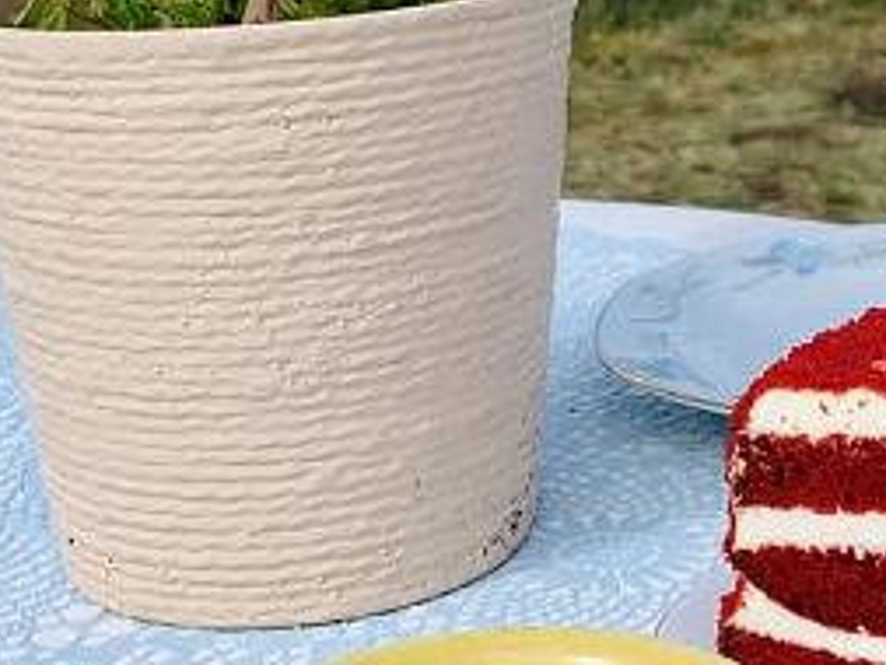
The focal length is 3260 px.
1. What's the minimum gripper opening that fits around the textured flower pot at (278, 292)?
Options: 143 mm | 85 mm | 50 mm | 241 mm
143 mm
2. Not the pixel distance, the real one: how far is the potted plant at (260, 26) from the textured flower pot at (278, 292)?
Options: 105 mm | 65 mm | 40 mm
65 mm
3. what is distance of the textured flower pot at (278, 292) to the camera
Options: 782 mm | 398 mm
782 mm
